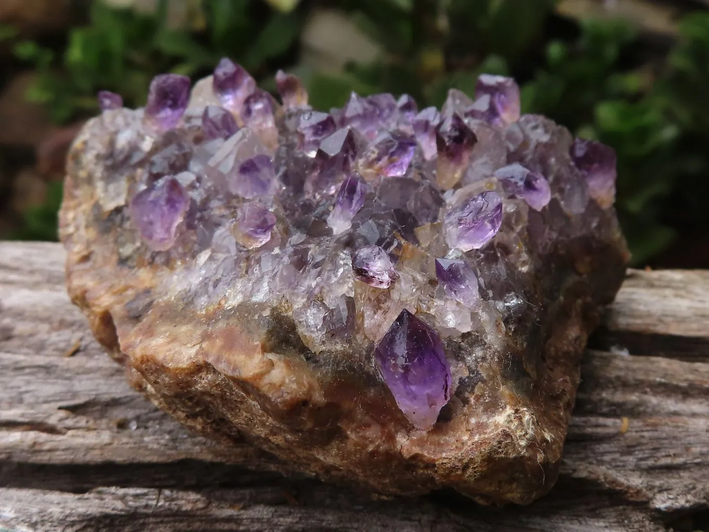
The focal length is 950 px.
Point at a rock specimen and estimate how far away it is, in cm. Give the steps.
Location: (350, 277)
Opposite edges: (65, 204), (588, 332)
Apparent size = sqrt((588 - 65)^2 + (332 - 204)^2) = 538 px
True size ≈ 10.8 cm
Depth = focal length * true size / apparent size = 950 * 10.8 / 538 = 19.1 cm
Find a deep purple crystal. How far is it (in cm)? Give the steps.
Location: (414, 370)
Opposite edges: (401, 311), (429, 427)
Apparent size = sqrt((429 - 401)^2 + (427 - 311)^2) = 119 px
True size ≈ 2.1 cm
Depth = focal length * true size / apparent size = 950 * 2.1 / 119 = 16.8 cm
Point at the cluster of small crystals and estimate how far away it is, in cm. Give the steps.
Location: (353, 211)
Opposite edges: (106, 161), (580, 229)
Apparent size = sqrt((580 - 106)^2 + (229 - 161)^2) = 479 px
True size ≈ 9.8 cm
Depth = focal length * true size / apparent size = 950 * 9.8 / 479 = 19.4 cm
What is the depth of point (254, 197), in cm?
19.7
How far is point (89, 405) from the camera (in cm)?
22.3
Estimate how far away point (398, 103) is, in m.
0.224
